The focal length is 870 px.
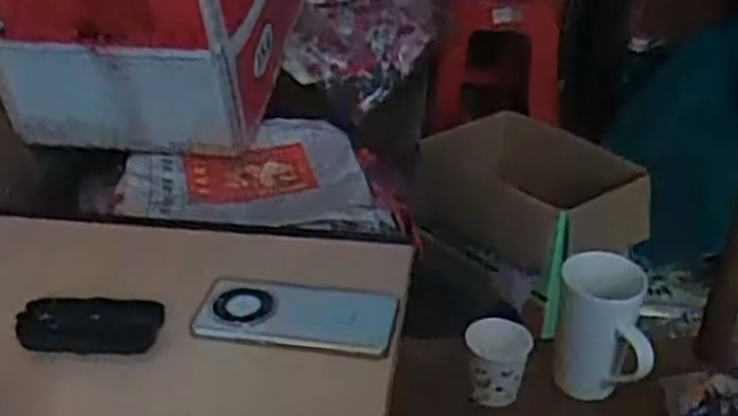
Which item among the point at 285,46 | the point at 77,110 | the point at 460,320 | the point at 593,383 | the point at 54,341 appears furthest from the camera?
the point at 460,320

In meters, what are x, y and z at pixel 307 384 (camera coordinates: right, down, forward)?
(-0.048, 0.140, 0.692)

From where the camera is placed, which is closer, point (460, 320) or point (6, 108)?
point (6, 108)

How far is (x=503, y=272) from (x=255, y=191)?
65.7cm

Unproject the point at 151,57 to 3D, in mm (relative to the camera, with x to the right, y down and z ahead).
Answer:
(-293, -203, 1185)

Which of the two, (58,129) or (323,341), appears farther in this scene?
(58,129)

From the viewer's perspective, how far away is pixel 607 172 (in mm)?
1989

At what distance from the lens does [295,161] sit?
1326mm

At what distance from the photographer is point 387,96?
159.1 cm

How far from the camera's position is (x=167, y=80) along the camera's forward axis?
1.215 m

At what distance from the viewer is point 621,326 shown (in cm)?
89.7

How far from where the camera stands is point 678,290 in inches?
76.71

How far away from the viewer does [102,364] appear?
68.2cm

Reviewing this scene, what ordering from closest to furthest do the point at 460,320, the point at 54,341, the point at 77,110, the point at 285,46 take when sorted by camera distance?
the point at 54,341, the point at 77,110, the point at 285,46, the point at 460,320

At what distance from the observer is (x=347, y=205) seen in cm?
122.7

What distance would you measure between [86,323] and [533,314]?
116.7cm

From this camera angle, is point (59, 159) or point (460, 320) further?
point (460, 320)

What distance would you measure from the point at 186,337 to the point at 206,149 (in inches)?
25.39

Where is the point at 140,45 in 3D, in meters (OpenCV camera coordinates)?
(-0.305, -0.216, 1.172)

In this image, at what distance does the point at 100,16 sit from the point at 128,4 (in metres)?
0.059

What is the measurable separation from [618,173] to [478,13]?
63.6 cm

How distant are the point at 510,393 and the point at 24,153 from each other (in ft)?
2.691

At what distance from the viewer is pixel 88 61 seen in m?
1.209
